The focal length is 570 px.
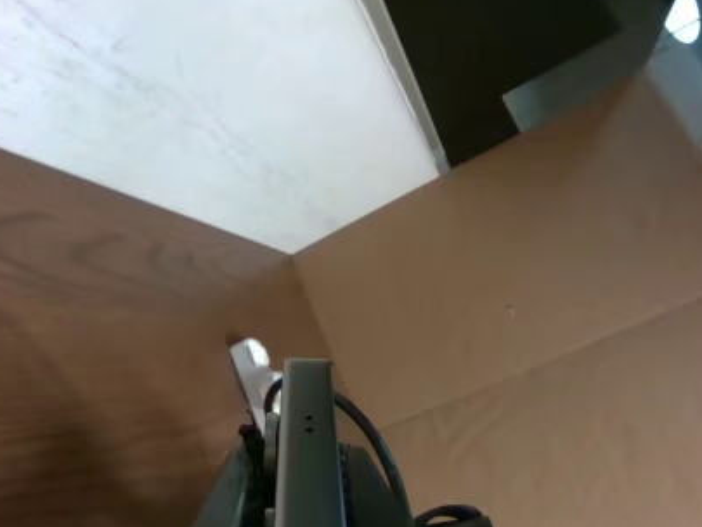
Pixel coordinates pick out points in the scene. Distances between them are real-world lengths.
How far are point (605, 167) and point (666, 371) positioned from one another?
0.377 meters

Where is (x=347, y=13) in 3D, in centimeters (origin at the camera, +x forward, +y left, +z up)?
(57.1, 0.5, 25.1)

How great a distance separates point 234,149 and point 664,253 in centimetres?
76.9

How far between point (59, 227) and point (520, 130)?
2.902 ft

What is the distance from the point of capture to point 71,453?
1.419 feet

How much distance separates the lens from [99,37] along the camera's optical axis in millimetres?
453

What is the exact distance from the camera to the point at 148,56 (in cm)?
49.8

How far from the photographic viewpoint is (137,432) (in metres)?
0.517

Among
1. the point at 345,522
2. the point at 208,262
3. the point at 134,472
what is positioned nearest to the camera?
the point at 345,522

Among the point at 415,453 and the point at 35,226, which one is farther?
the point at 415,453

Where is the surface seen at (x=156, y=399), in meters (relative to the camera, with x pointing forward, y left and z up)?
(0.568, 0.202, -0.141)

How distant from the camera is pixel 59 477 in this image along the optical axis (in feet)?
1.350

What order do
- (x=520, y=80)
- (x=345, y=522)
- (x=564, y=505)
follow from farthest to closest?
(x=520, y=80) > (x=564, y=505) > (x=345, y=522)

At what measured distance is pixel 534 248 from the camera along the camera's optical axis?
3.567ft

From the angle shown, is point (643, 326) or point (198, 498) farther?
point (643, 326)

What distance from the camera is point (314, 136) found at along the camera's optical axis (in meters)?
0.776

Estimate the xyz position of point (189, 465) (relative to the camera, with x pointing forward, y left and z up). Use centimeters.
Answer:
(56.7, 16.7, -20.9)

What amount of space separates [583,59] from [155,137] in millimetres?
867

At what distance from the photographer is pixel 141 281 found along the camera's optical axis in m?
0.642

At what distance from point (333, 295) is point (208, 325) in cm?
48.2

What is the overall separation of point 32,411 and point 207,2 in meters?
0.363

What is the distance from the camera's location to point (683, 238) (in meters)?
1.013

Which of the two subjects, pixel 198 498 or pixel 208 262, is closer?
pixel 198 498
